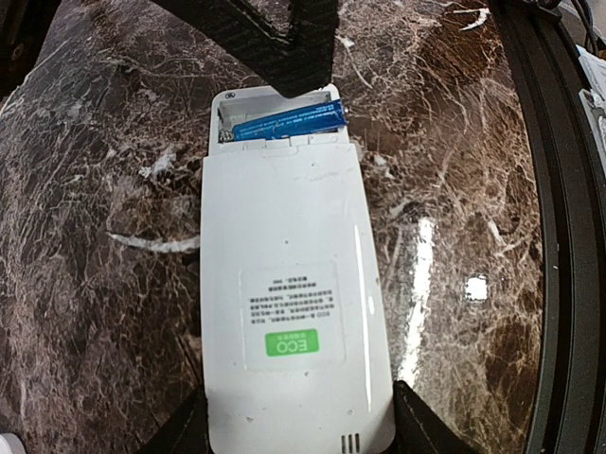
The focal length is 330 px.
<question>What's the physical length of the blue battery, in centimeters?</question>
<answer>4.1 centimetres.</answer>
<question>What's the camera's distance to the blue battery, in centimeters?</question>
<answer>11.1 centimetres.</answer>
